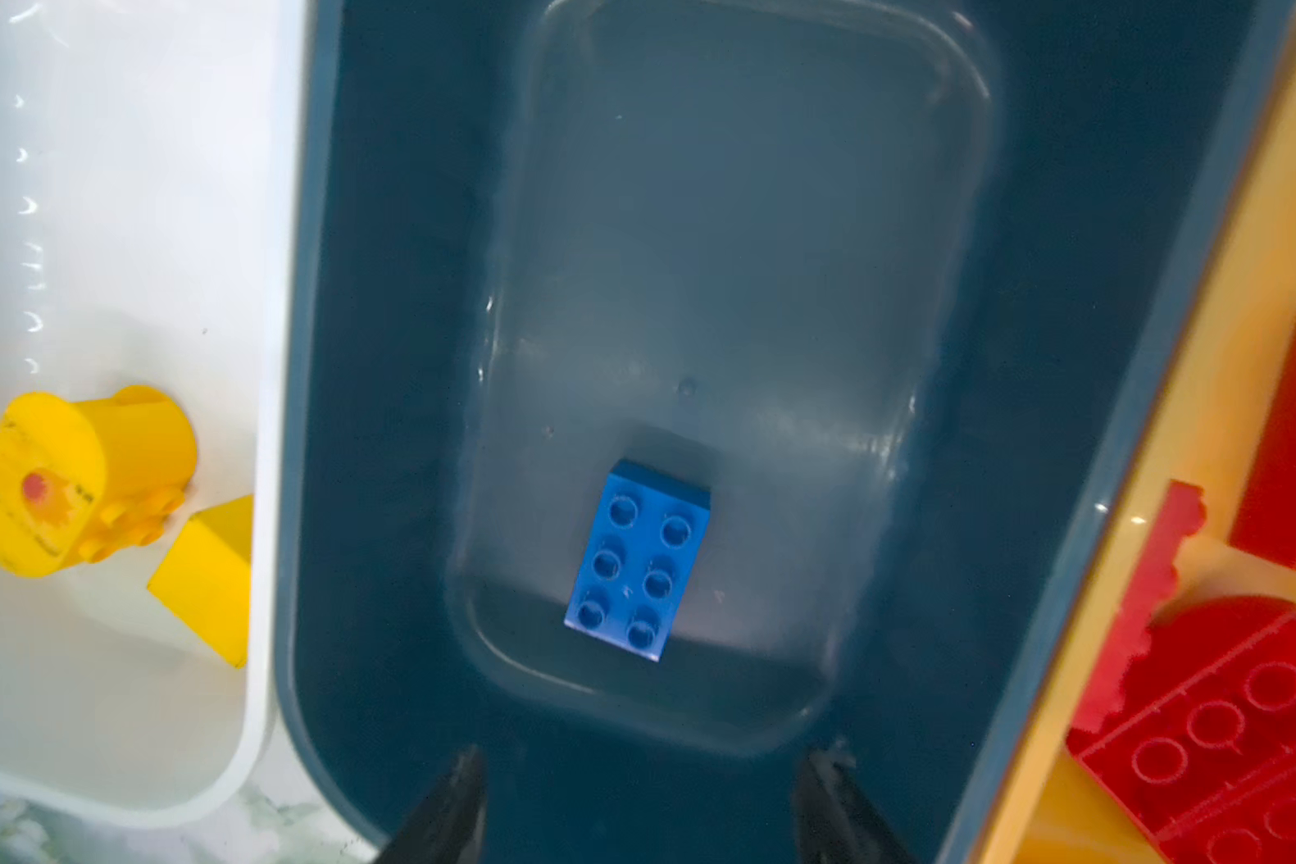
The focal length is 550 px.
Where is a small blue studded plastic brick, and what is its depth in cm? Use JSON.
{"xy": [651, 521], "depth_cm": 16.1}
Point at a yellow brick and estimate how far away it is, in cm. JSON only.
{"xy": [202, 575], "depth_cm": 17.1}
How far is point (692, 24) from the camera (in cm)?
15.3
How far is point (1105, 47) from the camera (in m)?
0.11
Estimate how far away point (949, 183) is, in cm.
14.9
